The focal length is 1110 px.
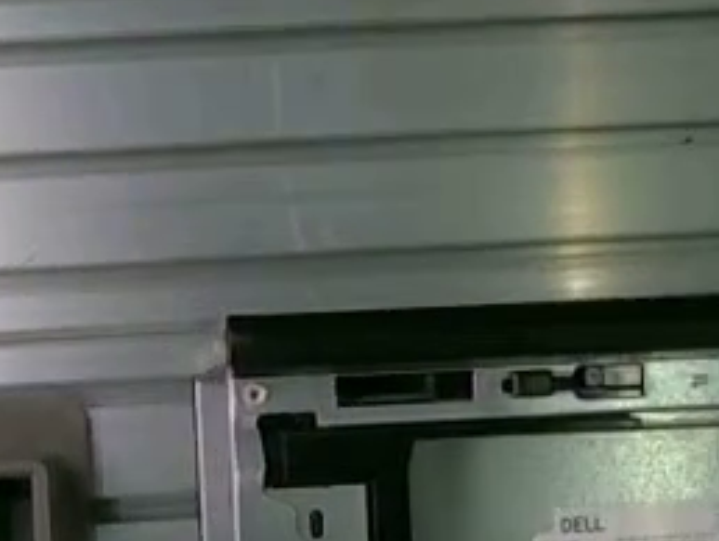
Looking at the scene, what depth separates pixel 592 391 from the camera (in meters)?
0.221

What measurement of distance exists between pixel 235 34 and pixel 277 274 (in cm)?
8.4

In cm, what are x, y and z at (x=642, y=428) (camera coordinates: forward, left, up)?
(23.1, -5.6, -3.2)

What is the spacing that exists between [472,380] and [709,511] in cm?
5.8

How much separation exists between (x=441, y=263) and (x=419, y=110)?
54 millimetres

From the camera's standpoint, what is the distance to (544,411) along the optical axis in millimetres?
219

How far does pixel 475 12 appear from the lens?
0.404 metres

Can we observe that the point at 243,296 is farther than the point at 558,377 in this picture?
Yes

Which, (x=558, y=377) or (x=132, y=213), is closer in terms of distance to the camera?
(x=558, y=377)

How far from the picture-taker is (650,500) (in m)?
0.231

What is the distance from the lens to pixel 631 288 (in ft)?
1.325

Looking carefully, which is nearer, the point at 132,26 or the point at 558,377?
the point at 558,377

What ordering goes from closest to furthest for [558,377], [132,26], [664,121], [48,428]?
[558,377] → [48,428] → [132,26] → [664,121]

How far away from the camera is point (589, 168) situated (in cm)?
40.6

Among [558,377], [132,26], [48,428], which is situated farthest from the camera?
[132,26]

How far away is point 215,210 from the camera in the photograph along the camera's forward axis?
37.9cm

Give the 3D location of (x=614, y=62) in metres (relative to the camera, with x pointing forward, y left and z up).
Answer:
(0.412, -0.087, 0.072)

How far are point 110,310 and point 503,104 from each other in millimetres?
154

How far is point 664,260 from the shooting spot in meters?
0.407

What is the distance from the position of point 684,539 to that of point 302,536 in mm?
80

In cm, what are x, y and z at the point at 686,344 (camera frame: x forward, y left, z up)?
(22.4, -6.2, -1.5)

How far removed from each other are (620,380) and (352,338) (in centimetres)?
5.3

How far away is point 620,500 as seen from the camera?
0.753 ft
